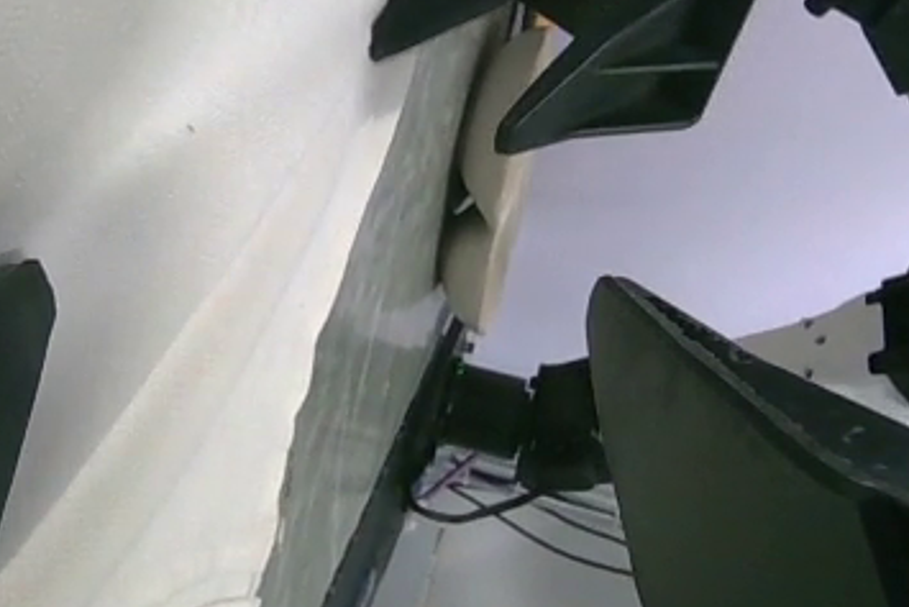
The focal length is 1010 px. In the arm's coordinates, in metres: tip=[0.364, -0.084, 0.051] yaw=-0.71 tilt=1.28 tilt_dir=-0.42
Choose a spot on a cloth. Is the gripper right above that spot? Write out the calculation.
Cloth: at (83, 55)
Spot straight below the gripper: (56, 238)
Offset right in the picture ≈ 0.015 m
Offset up in the picture ≈ 0.026 m
Picture right, in the arm's axes = (cos(yaw), sin(yaw)) = (cos(-0.71), sin(-0.71)) = (0.758, -0.652)
Picture up, in the arm's axes = (-sin(yaw), cos(yaw)) = (0.652, 0.758)
Move = offset right · picture right + offset up · picture up = 0.015 · (0.758, -0.652) + 0.026 · (0.652, 0.758) = (0.028, 0.010) m
Target = tip + move = (0.364, -0.084) + (0.028, 0.010) = (0.392, -0.074) m
Length of the move = √(0.028² + 0.010²) = 0.030 m
Lined up (within 0.02 m)? 0.030 ≥ 0.02, so no
